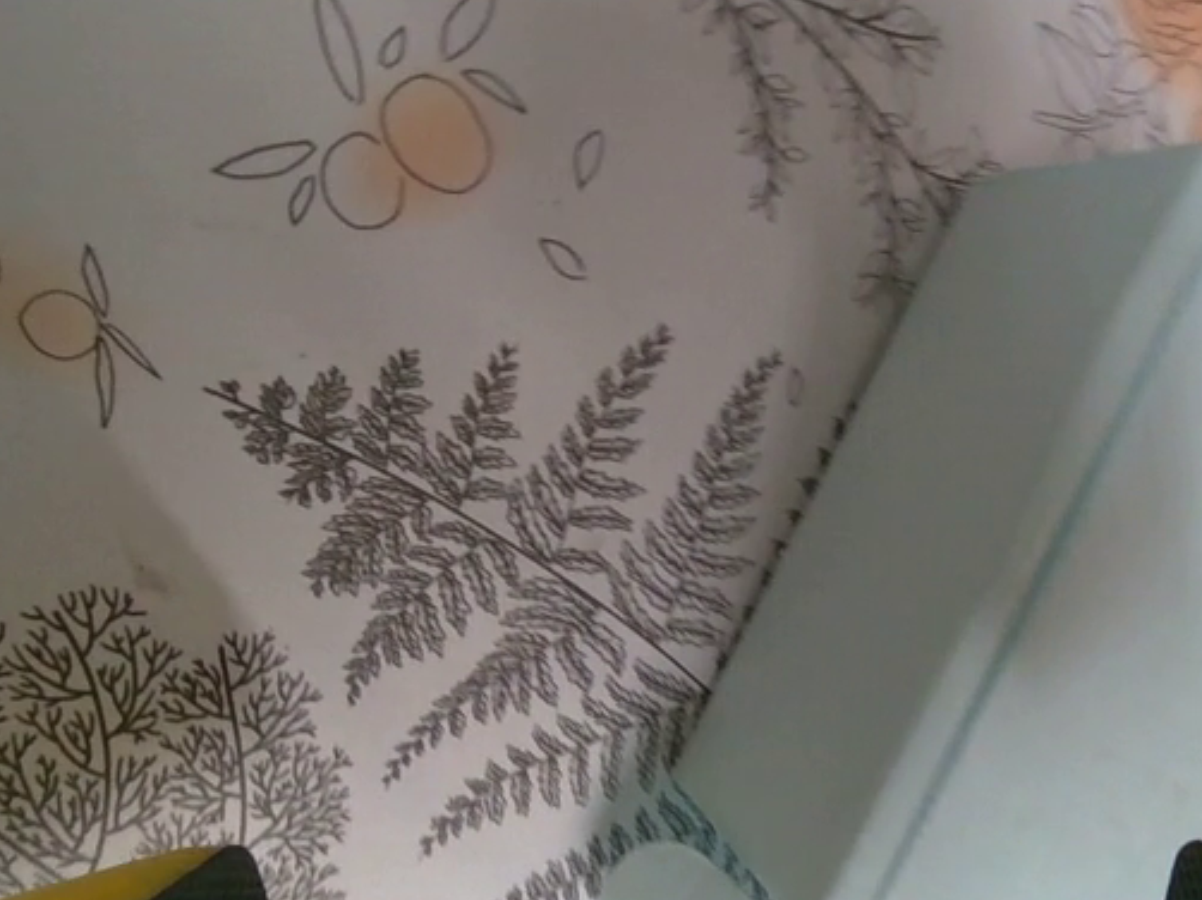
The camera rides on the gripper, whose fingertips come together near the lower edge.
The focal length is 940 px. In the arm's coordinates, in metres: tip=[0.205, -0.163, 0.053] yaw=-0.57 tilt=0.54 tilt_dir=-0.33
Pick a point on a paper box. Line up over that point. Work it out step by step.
Paper box: pixel (1109, 604)
Where the gripper would land: (552, 702)
Offset right in the image ≈ 0.057 m
Offset up in the image ≈ 0.018 m
Image right, in the arm's axes = (cos(yaw), sin(yaw)) = (cos(-0.57), sin(-0.57)) = (0.842, -0.540)
Image up, in the arm's axes = (-sin(yaw), cos(yaw)) = (0.540, 0.842)
Move = offset right × image right + offset up × image up = 0.057 × (0.842, -0.540) + 0.018 × (0.540, 0.842) = (0.058, -0.016) m
New position = tip + move = (0.205, -0.163) + (0.058, -0.016) = (0.263, -0.179) m
Distance to move = √(0.058² + (-0.016)²) = 0.060 m
Lined up already (within 0.02 m)? 0.060 ≥ 0.02, so no
